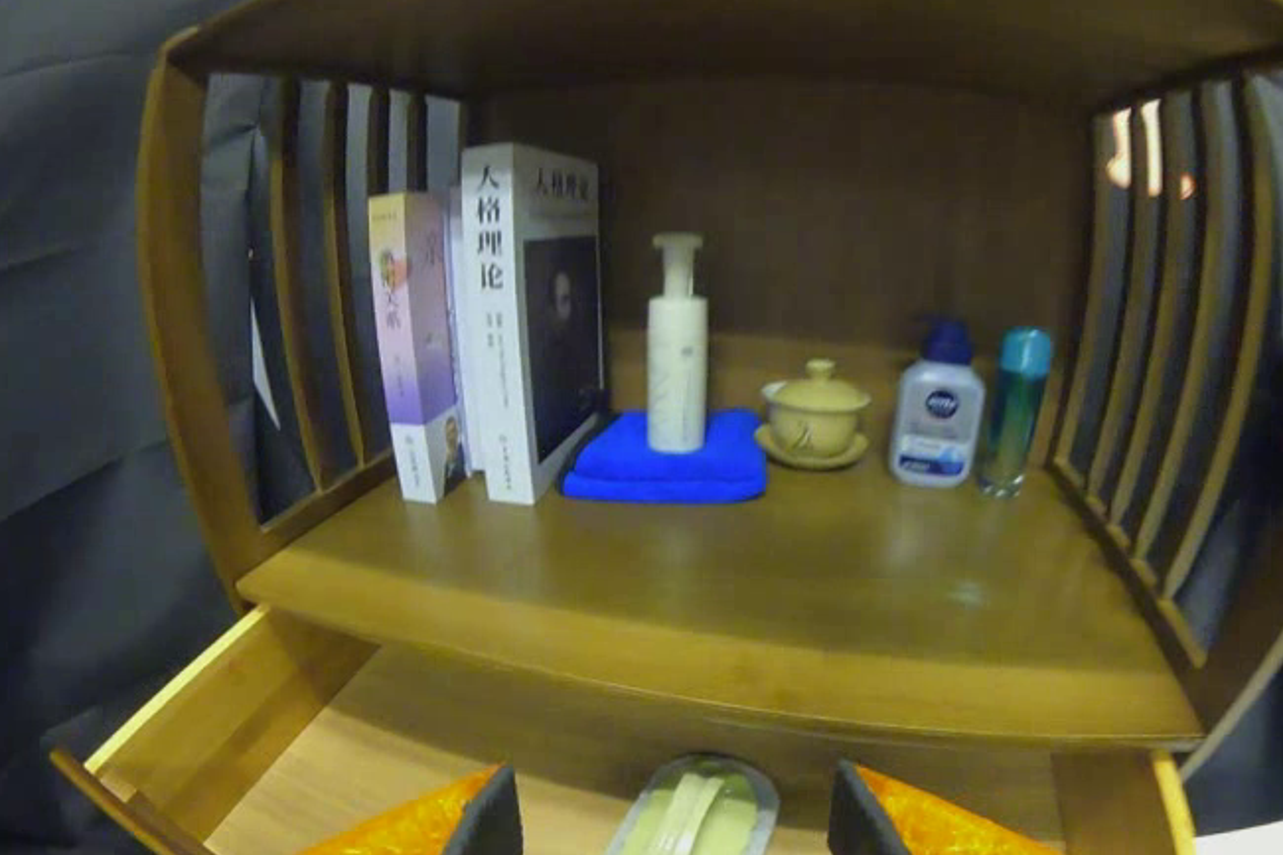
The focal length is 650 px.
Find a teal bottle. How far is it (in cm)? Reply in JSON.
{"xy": [1017, 405], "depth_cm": 40.4}
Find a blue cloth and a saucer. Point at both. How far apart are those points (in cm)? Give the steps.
Blue cloth: pixel (672, 466), depth ≈ 41.7 cm
Saucer: pixel (835, 463), depth ≈ 45.6 cm
Gap across the image ≈ 11.7 cm
Depth gap = 45.6 - 41.7 = 3.9 cm
Straight-line distance = √(gap across the image² + depth gap²) = √(11.7² + 3.9²) = 12.3 cm
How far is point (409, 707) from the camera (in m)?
0.383
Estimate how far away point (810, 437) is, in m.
0.446
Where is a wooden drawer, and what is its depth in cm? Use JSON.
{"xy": [257, 717], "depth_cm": 31.0}
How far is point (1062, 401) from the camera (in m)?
0.454
